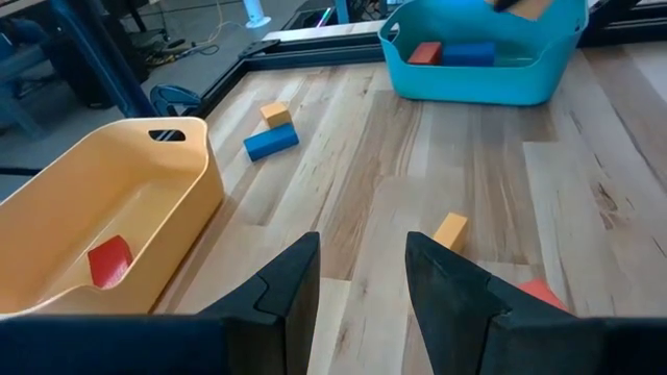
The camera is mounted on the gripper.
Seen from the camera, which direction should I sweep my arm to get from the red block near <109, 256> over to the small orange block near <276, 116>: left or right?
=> right
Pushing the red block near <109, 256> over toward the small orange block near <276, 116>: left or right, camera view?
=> right
